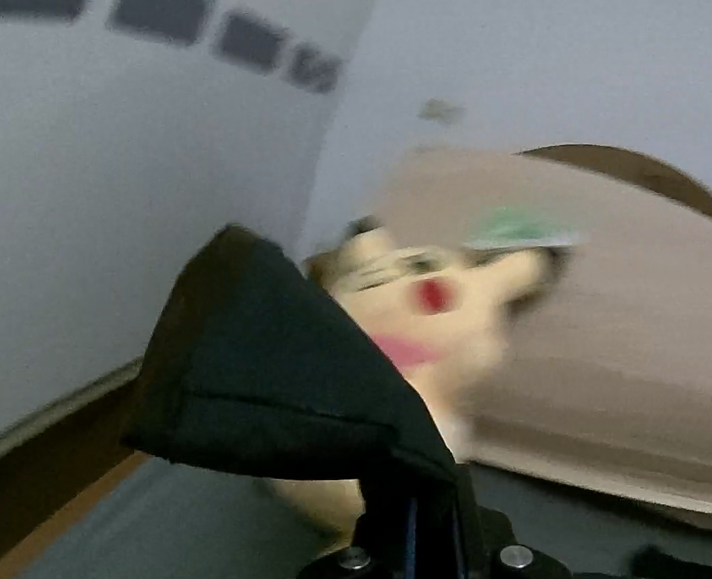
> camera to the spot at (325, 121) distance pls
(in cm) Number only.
161.6
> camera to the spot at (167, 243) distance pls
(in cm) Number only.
114.2
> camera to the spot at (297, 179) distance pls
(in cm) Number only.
162.8
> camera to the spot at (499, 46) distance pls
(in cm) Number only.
141.9
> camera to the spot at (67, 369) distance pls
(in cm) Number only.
89.7
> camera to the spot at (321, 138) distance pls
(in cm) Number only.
165.3
